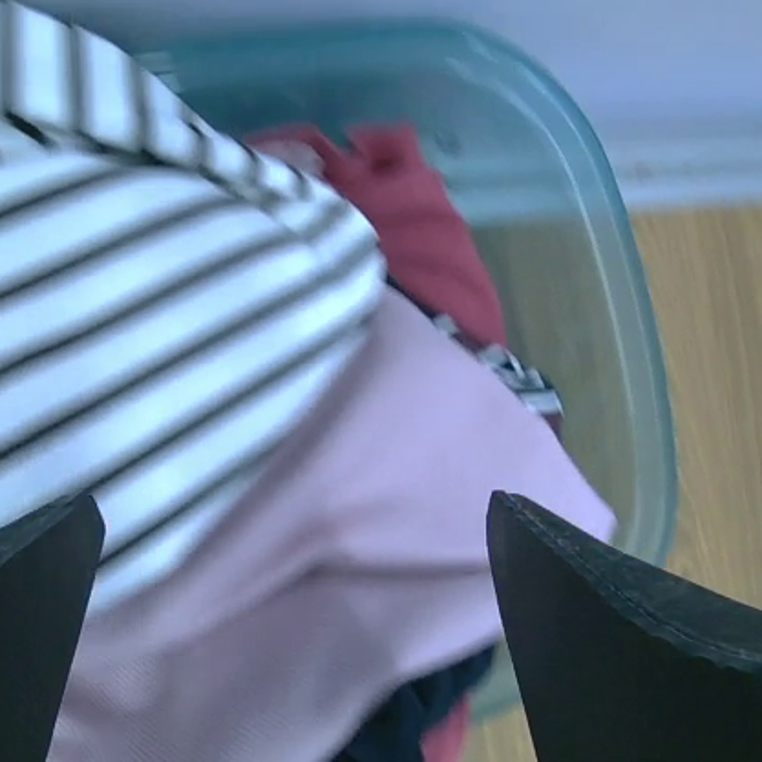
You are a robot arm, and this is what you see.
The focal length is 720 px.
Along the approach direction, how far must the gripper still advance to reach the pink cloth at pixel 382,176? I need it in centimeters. 18.1
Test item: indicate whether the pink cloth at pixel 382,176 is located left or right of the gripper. right
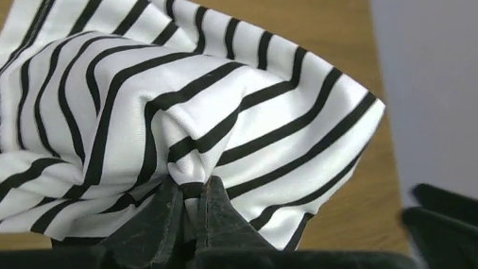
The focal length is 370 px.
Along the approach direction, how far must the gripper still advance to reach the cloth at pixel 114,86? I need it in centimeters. 2.4
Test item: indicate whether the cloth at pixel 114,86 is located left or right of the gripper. left
